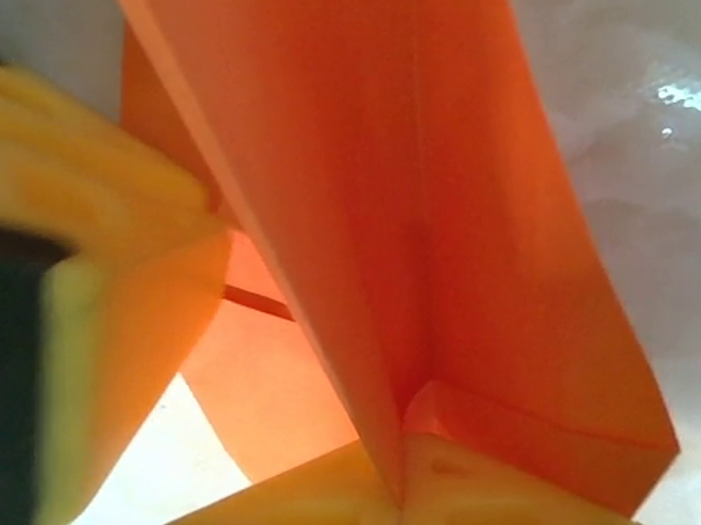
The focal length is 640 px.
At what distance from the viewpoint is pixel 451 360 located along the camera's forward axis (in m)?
0.092

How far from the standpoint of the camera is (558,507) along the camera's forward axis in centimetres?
6.8

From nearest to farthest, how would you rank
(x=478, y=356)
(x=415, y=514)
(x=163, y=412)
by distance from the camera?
1. (x=415, y=514)
2. (x=478, y=356)
3. (x=163, y=412)

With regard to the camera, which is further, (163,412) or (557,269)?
(163,412)

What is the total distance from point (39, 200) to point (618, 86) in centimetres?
7.2

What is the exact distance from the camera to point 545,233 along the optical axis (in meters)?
0.082

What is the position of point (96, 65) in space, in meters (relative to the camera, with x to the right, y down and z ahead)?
(-0.039, -0.031, 0.101)

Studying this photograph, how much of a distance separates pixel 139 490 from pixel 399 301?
0.083m

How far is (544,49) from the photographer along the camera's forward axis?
82mm

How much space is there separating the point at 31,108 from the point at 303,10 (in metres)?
0.047

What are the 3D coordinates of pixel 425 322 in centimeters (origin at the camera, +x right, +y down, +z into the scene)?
(1.1, 0.8, 9.0)

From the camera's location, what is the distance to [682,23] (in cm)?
7.7

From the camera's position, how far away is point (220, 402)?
12.0 centimetres

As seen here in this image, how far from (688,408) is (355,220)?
0.063m

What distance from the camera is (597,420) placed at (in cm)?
9.0

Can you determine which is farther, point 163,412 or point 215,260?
point 163,412

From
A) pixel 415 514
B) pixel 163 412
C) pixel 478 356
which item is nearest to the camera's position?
pixel 415 514

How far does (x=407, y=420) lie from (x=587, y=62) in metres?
0.056

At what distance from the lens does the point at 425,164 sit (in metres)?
0.082

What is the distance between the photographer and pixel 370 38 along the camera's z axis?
0.073 metres

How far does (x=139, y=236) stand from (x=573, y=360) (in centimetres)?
5.9

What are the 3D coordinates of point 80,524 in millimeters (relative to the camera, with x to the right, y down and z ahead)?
(-58, 57, 147)
